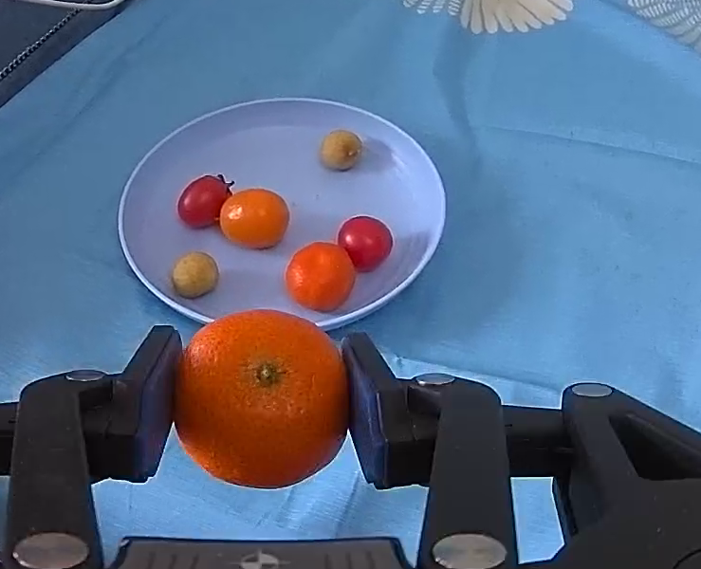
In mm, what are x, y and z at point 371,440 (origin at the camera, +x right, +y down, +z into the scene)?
(3, 23, 101)

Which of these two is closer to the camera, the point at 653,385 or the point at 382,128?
the point at 653,385

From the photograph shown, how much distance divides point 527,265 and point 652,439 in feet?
1.092

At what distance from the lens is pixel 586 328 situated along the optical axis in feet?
1.248

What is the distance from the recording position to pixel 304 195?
1.452ft

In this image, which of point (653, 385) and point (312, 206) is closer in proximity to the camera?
point (653, 385)

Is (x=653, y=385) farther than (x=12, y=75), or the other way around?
(x=12, y=75)

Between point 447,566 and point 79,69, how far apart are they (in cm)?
55.2

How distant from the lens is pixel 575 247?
0.418 m

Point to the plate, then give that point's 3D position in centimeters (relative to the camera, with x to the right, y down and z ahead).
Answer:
(394, 160), at (2.8, -7.8, 45.0)

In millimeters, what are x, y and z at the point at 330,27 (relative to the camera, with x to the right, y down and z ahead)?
(-14, -212, 562)

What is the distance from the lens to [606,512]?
69 mm

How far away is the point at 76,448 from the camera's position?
7.7 cm

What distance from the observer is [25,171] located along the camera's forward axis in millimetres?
462

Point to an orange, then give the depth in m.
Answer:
[259,398], 0.117 m

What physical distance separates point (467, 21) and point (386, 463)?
527 mm

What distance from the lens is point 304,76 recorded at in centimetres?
51.9

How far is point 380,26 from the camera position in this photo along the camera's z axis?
0.556 m

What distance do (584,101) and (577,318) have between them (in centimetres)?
19.9
